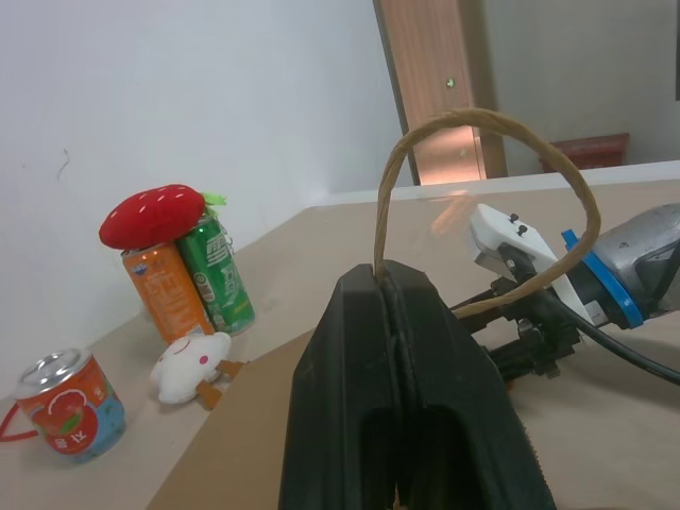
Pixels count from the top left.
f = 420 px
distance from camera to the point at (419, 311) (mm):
71
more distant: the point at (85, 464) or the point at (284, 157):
point at (284, 157)
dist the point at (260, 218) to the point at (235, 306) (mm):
388
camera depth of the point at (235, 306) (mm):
512
